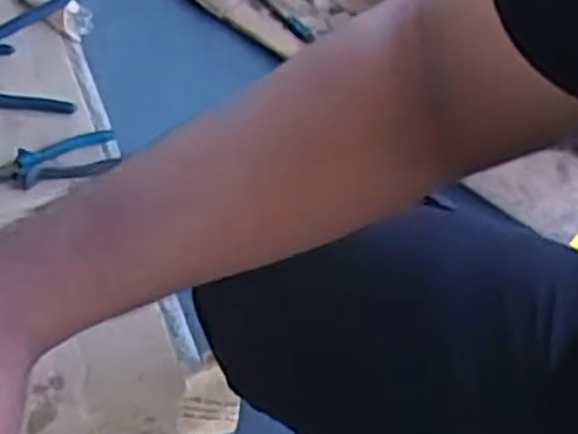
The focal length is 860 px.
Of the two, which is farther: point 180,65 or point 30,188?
point 180,65

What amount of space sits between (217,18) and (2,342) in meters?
0.737

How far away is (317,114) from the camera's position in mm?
397

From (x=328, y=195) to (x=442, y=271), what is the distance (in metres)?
0.193

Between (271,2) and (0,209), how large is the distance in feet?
1.383

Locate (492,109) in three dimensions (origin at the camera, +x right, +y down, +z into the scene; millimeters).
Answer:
(91, -48, 390)

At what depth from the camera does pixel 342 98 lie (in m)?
0.396

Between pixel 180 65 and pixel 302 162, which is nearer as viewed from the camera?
pixel 302 162

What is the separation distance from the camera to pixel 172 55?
3.259ft

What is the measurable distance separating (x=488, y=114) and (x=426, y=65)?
0.037m

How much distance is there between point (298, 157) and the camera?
1.319ft

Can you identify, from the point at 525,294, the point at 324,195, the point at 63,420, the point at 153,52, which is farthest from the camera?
the point at 153,52

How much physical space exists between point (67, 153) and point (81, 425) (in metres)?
0.290

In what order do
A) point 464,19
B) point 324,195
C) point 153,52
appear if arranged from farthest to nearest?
point 153,52, point 324,195, point 464,19

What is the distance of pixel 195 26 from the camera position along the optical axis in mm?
1022

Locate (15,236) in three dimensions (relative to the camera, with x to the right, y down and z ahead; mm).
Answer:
(-121, 9, 373)

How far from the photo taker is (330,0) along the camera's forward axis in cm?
107.4

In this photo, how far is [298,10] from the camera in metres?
1.052

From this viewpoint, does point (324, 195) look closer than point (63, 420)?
Yes

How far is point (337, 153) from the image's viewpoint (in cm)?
40.4

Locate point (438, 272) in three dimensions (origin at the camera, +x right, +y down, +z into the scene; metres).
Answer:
(0.100, 0.037, 0.578)

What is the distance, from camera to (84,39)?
3.211 ft

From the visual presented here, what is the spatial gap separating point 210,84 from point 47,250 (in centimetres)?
63.8
